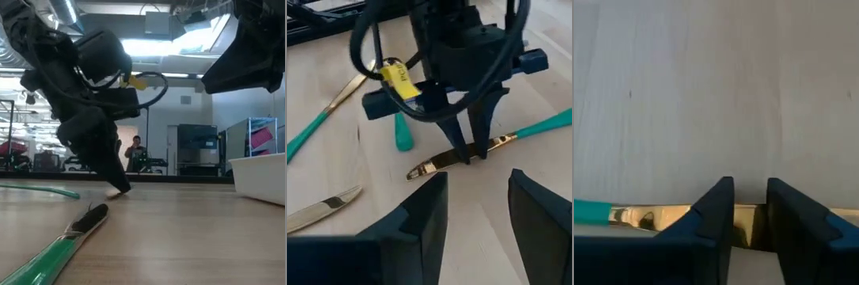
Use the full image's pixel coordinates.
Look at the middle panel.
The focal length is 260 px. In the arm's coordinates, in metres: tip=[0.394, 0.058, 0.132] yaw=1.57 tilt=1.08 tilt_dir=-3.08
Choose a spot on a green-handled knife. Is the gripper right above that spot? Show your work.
Green-handled knife: pixel (500, 142)
Where the gripper would land: (490, 273)
Offset right in the image ≈ 0.022 m
Offset up in the image ≈ 0.134 m
Image right, in the arm's axes = (cos(yaw), sin(yaw)) = (cos(1.57), sin(1.57)) = (0.001, 1.000)
Image up, in the arm's axes = (-sin(yaw), cos(yaw)) = (-1.000, 0.001)
Move = offset right × image right + offset up × image up = 0.022 × (0.001, 1.000) + 0.134 × (-1.000, 0.001) = (-0.134, 0.022) m
Goal = tip + move = (0.394, 0.058) + (-0.134, 0.022) = (0.260, 0.080) m
Distance to move = √((-0.134)² + 0.022²) = 0.136 m
Lined up (within 0.02 m)? 0.136 ≥ 0.02, so no
